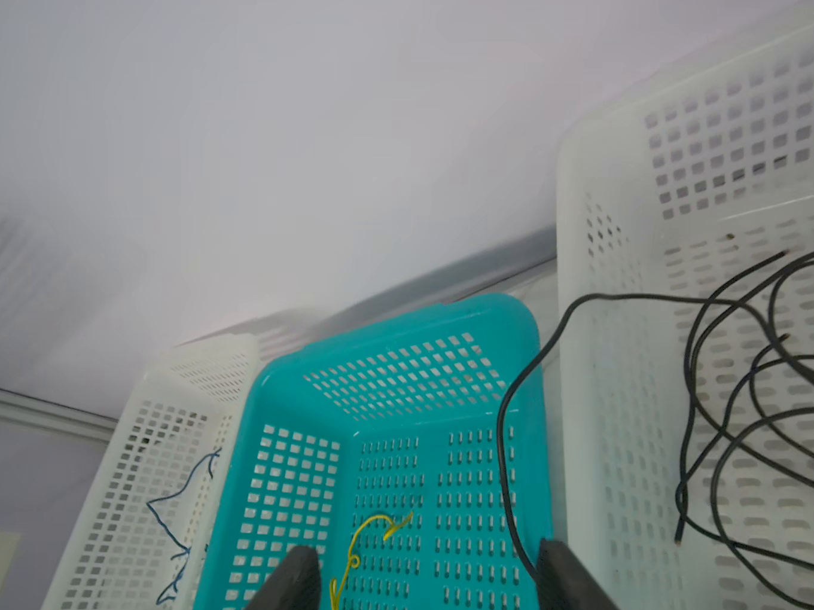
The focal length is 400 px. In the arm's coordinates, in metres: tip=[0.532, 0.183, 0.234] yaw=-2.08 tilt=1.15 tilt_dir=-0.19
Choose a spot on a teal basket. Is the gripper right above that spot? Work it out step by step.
Teal basket: pixel (368, 417)
Where the gripper would land: (622, 592)
Offset right in the picture ~ -0.186 m
Offset up in the picture ~ 0.138 m
Picture right, in the arm's axes = (cos(yaw), sin(yaw)) = (cos(-2.08), sin(-2.08)) = (-0.487, -0.873)
Picture up, in the arm's axes = (-sin(yaw), cos(yaw)) = (0.873, -0.487)
Move = offset right * picture right + offset up * picture up = -0.186 * (-0.487, -0.873) + 0.138 * (0.873, -0.487) = (0.211, 0.095) m
Target = tip + move = (0.532, 0.183) + (0.211, 0.095) = (0.743, 0.278) m
Distance to move = sqrt(0.211**2 + 0.095**2) = 0.231 m
Lined up (within 0.02 m)? 0.231 >= 0.02, so no
